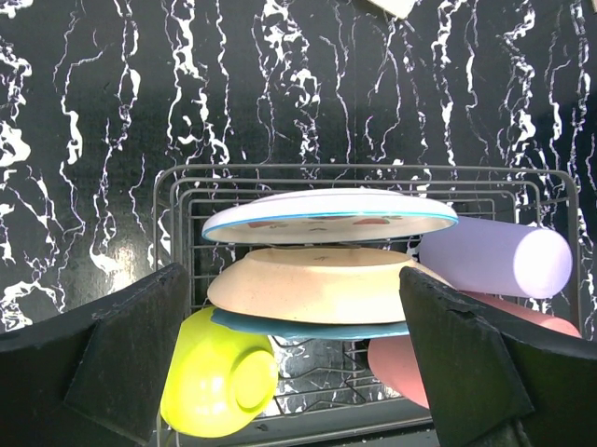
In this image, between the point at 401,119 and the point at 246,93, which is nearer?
the point at 246,93

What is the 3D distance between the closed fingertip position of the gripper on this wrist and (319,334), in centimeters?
7.1

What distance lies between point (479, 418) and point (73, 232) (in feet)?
1.251

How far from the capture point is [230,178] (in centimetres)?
39.0

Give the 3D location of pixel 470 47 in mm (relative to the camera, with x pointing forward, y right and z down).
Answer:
(472, 224, -236)

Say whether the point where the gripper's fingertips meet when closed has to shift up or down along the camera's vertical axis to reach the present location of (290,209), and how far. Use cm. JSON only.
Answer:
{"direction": "up", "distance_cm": 3.0}

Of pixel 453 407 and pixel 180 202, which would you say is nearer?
pixel 453 407

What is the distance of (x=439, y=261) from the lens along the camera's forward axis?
390 millimetres

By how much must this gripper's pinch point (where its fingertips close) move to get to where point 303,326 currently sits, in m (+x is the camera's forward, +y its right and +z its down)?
(0.061, 0.004, 0.038)

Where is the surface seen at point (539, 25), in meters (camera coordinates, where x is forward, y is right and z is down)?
(0.499, 0.333, -0.280)

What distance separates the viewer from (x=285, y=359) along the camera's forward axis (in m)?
0.405

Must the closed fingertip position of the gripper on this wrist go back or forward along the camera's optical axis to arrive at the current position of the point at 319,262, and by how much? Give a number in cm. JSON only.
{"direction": "forward", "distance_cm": 10.8}

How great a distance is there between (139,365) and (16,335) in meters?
0.035

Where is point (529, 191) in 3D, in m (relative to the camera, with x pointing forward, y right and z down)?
(0.490, 0.312, -0.048)

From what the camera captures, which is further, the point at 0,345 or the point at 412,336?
the point at 412,336

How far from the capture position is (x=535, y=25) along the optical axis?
498 mm

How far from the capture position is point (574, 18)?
514mm

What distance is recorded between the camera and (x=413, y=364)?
0.323 metres

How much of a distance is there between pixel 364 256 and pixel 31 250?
12.42 inches

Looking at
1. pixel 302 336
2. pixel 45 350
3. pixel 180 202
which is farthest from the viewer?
pixel 180 202

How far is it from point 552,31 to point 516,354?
0.612 meters

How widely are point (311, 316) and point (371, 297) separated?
39 millimetres

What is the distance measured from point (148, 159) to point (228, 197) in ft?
0.293

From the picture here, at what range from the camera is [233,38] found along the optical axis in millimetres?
398

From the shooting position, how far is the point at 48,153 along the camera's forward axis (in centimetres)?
35.2

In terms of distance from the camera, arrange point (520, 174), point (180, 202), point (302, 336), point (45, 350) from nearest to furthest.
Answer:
point (45, 350) < point (302, 336) < point (180, 202) < point (520, 174)

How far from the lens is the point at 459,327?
0.318 ft
